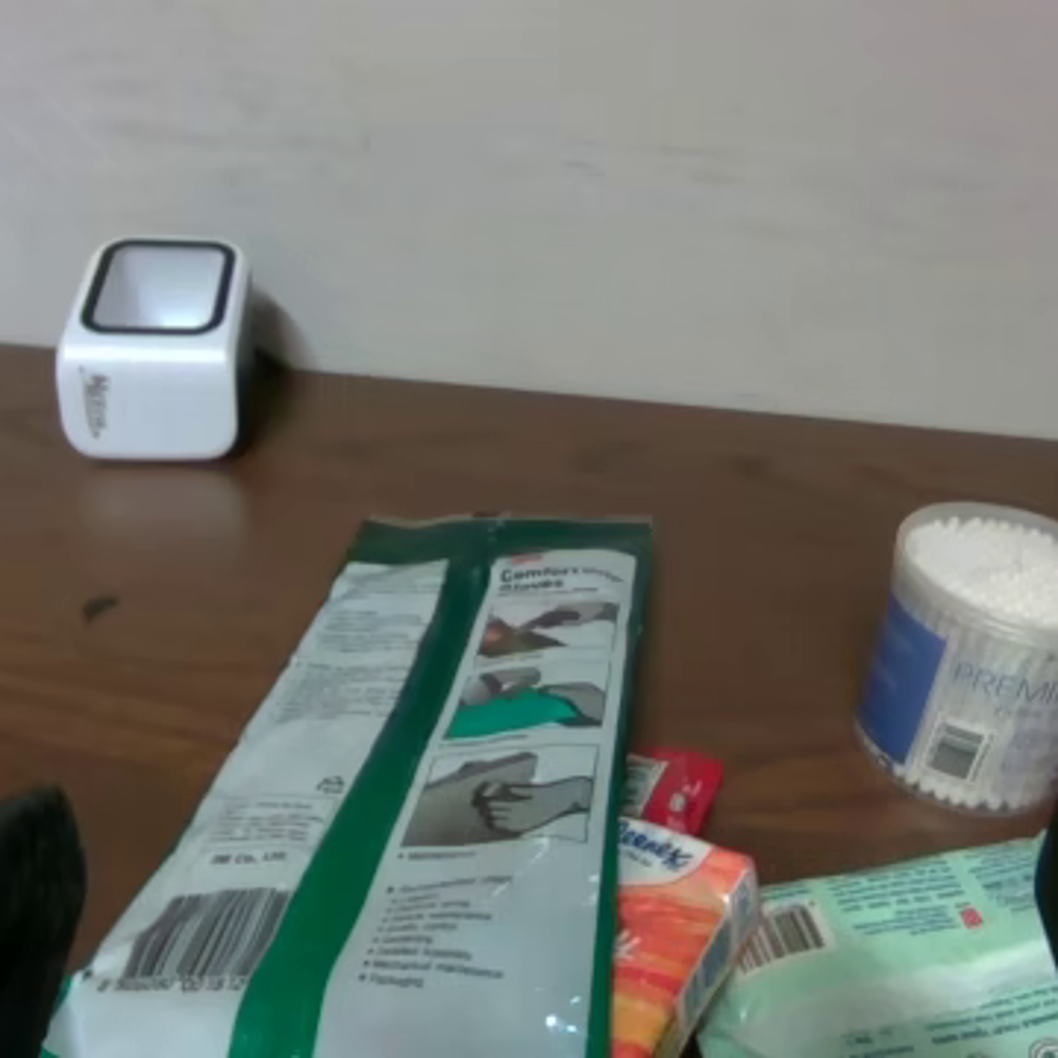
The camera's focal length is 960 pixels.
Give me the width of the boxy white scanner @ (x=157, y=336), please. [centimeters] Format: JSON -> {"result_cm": 9.0}
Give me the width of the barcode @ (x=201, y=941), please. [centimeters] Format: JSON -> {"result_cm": 3.5}
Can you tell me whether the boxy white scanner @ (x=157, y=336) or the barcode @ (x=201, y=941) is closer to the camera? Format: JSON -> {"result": "barcode"}
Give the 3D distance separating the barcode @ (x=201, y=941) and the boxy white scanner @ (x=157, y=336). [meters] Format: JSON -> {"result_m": 0.340}
